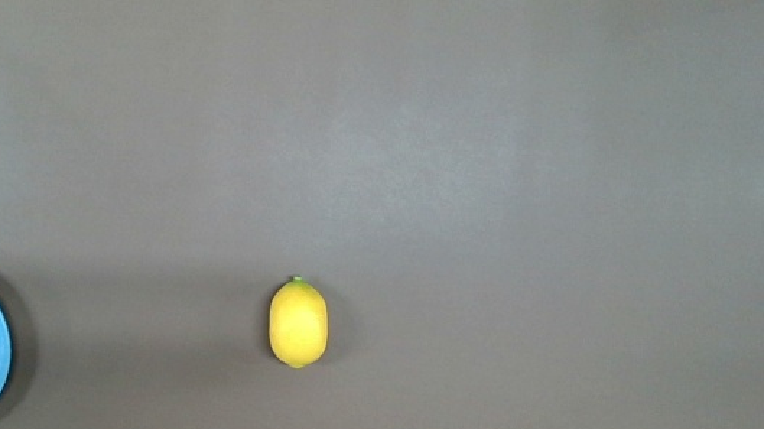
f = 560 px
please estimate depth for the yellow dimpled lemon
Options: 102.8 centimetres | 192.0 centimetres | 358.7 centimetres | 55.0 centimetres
55.0 centimetres
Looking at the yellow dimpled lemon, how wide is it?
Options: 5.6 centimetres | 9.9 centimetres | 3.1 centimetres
5.6 centimetres
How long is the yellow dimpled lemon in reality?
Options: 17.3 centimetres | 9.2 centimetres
9.2 centimetres
